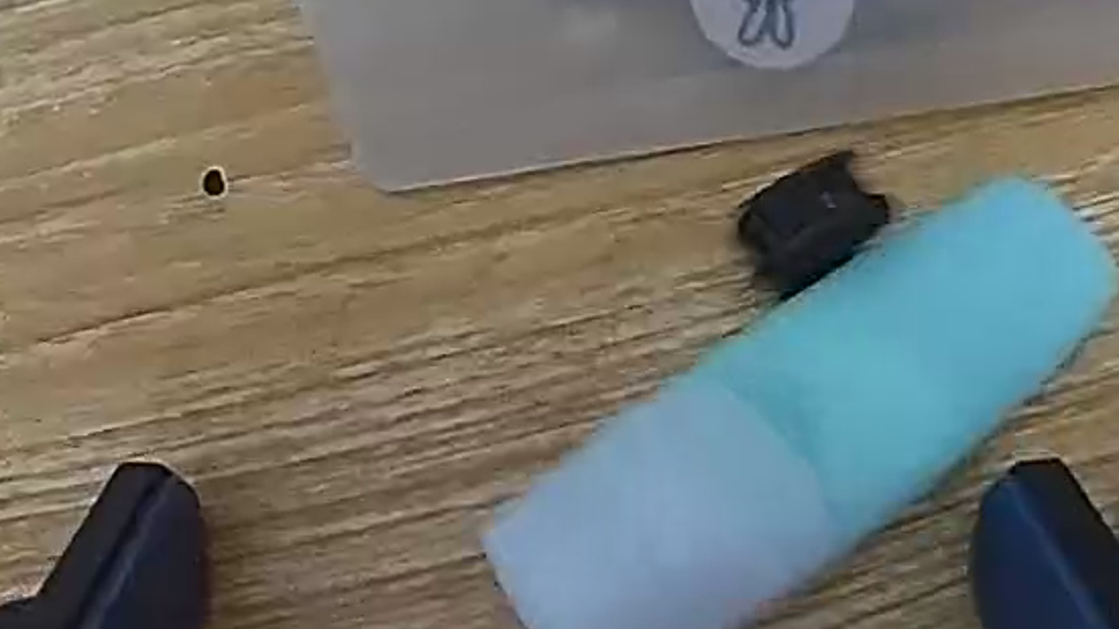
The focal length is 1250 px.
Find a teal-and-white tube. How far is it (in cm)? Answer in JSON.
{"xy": [798, 430], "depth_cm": 11.3}
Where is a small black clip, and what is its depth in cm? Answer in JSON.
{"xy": [812, 216], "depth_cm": 14.2}
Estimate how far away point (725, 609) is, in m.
0.108
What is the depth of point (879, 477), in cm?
11.3
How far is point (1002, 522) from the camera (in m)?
0.108
